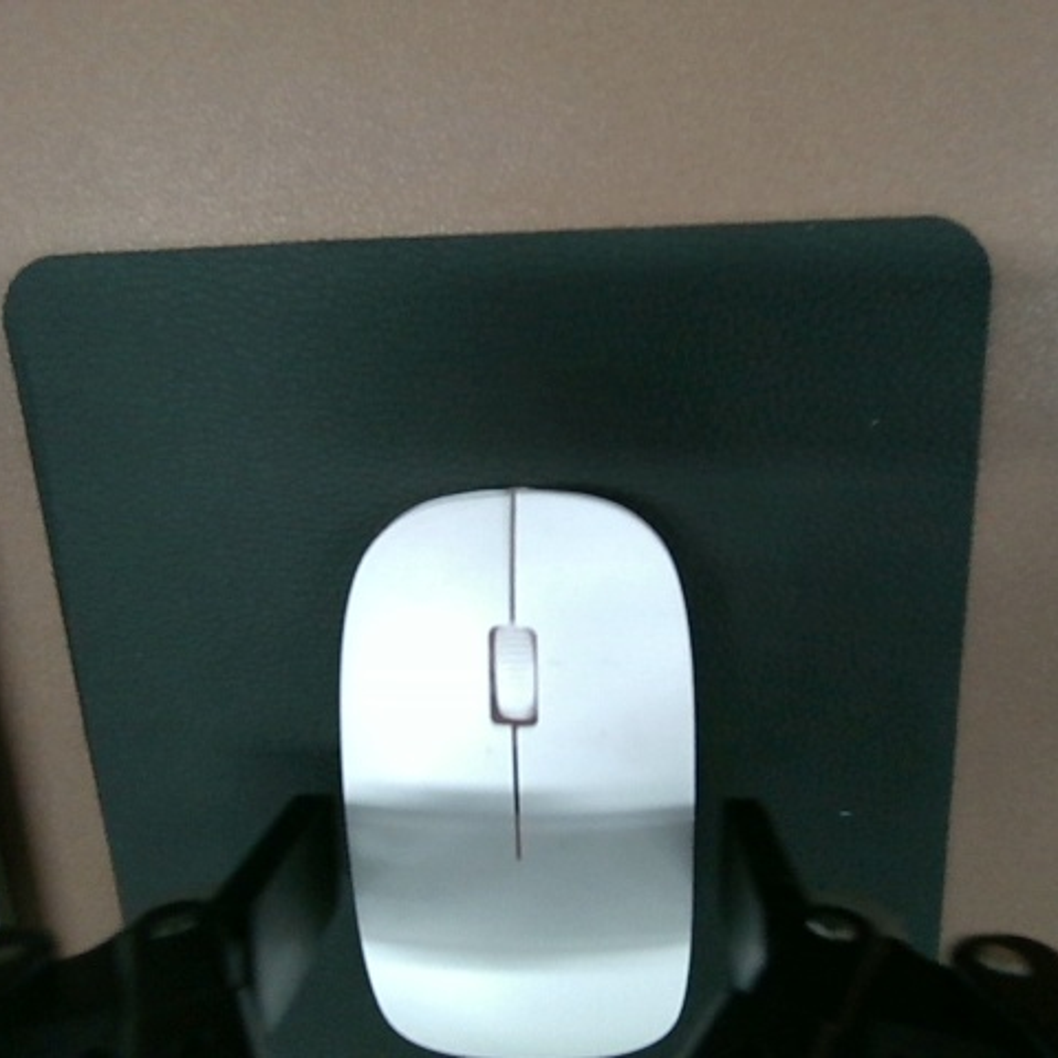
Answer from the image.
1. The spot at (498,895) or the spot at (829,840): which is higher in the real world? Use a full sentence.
The one that's higher is the spot at (498,895).
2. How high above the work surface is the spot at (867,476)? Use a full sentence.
The spot at (867,476) is 0 centimeters above the work surface.
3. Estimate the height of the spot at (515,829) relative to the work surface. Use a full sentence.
Measured up from the work surface, the spot at (515,829) is at 2 centimeters.
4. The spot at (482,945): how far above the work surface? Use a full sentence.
The spot at (482,945) is 2 centimeters above the work surface.
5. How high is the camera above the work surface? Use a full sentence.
The lens's height over the work surface is 15 centimeters.
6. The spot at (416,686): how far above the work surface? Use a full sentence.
Measured up from the work surface, the spot at (416,686) is at 2 centimeters.
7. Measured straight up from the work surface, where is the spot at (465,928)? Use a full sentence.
Measured up from the work surface, the spot at (465,928) is at 2 centimeters.
